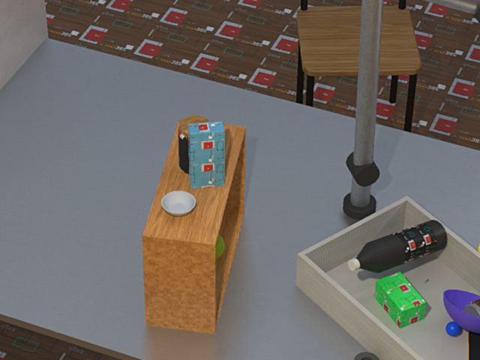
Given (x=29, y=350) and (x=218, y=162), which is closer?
(x=218, y=162)

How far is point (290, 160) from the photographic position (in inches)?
176.41

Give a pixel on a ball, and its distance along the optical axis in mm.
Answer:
(452, 328), 3910 mm

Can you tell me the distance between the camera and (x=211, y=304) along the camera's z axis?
12.679 feet

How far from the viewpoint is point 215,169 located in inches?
151.59

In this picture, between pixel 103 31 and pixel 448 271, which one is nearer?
pixel 448 271

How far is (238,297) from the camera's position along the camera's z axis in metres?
4.04

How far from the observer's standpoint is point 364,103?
158.37 inches

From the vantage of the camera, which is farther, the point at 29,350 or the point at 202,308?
the point at 29,350

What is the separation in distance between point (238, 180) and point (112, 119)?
0.60 m

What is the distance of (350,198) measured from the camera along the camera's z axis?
428.8 centimetres

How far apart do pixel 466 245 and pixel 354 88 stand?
2.13 m

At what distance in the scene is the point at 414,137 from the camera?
15.001ft

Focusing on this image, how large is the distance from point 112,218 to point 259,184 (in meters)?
0.45

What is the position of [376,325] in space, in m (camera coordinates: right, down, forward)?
(0.351, 0.374, 3.811)

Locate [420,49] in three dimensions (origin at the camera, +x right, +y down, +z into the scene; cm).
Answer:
(76.8, -55.4, 628.8)

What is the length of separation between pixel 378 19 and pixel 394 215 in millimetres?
621

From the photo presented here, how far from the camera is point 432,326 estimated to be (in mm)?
3962
